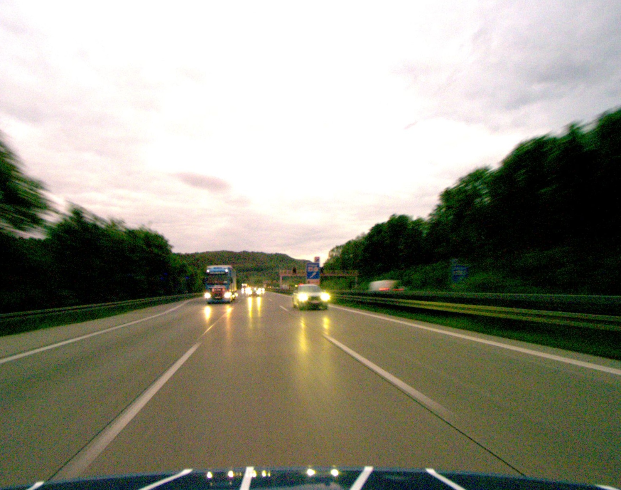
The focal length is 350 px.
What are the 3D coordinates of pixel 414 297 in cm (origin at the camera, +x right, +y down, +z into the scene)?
(486, 263, 1798)

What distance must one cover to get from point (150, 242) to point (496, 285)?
41370 mm

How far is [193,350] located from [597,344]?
957cm

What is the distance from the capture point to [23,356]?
763cm

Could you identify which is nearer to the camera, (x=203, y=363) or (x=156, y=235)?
(x=203, y=363)

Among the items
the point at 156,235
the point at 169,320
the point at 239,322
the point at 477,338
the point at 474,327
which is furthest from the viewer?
the point at 156,235

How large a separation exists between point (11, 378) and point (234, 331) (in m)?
7.60

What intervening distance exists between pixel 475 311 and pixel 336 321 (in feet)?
18.2

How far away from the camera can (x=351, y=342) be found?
10.1 m

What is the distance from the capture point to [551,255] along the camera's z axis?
151ft

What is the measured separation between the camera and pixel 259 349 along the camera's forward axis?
8736 mm

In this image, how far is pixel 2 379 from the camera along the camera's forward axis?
219 inches

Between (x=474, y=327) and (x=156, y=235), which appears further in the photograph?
(x=156, y=235)

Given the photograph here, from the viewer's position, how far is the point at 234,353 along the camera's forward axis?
27.3 feet

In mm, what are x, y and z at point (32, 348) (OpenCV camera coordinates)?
(-8192, 2973, 8872)

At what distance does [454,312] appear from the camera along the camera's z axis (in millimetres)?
13742

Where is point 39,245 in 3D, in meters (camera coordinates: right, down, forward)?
(-20.66, -0.12, 23.98)

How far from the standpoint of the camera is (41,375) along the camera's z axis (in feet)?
19.5

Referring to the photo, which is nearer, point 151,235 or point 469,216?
point 151,235

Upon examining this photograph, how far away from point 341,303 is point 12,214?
23154mm

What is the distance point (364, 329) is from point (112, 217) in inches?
1318

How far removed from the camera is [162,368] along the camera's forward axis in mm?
6714

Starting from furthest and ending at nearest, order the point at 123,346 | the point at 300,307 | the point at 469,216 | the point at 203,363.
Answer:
1. the point at 469,216
2. the point at 300,307
3. the point at 123,346
4. the point at 203,363
